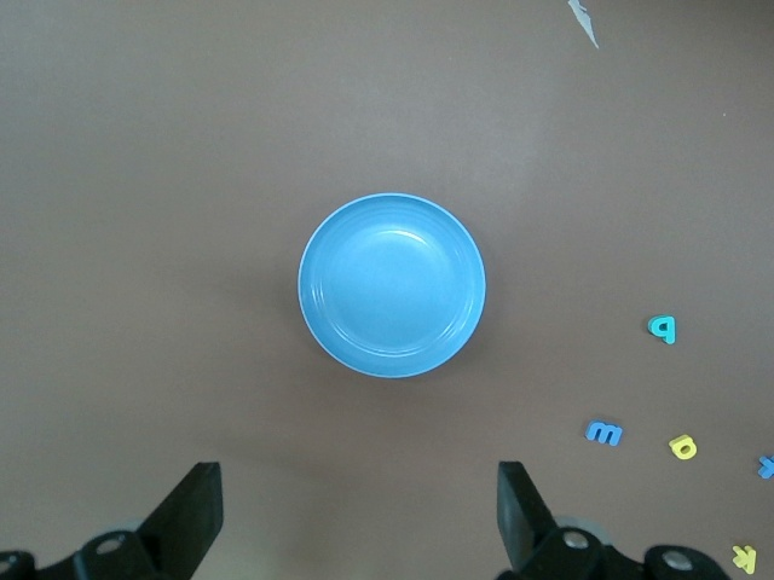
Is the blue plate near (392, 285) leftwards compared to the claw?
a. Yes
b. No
b. No
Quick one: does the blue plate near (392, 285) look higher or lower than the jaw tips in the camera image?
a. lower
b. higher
b. higher
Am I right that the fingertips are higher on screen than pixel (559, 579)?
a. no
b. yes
b. yes
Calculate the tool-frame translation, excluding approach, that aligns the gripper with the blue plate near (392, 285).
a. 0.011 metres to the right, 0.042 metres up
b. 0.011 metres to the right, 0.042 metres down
a. 0.011 metres to the right, 0.042 metres up
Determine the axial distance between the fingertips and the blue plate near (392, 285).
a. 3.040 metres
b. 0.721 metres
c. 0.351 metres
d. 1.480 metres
c. 0.351 metres
